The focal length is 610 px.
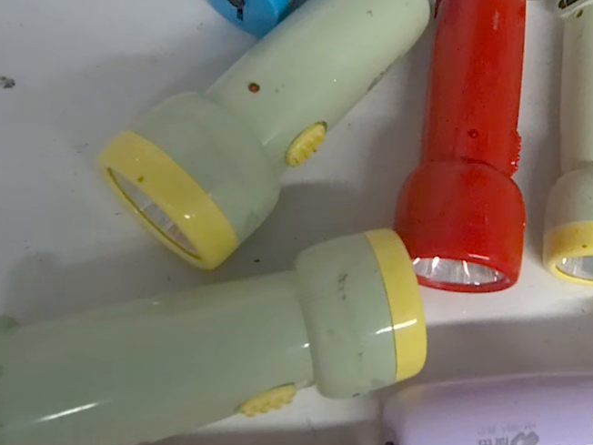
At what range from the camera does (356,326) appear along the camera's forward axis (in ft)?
0.59

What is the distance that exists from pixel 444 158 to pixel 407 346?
0.203ft

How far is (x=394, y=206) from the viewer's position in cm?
23.3

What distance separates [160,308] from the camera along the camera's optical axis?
18.8 centimetres

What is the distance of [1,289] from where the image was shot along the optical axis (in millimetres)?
217

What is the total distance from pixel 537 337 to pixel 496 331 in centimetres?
1.8

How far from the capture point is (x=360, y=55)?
209 millimetres

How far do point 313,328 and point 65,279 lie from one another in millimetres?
82

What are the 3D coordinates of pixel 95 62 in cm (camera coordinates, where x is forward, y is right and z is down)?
(23.5, -6.5, -5.2)

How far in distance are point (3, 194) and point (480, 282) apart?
0.510 feet

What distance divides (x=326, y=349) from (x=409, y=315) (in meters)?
0.03

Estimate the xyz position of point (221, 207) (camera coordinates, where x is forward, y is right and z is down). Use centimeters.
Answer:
(18.6, -1.8, -0.5)

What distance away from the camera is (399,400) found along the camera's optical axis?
0.633 ft

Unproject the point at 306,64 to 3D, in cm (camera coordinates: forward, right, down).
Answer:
(20.2, 0.5, -4.8)

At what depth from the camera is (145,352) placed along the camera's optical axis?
0.18 meters

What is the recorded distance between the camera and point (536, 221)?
0.24 meters

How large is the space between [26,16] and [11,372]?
0.12 meters

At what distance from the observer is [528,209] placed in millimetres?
239
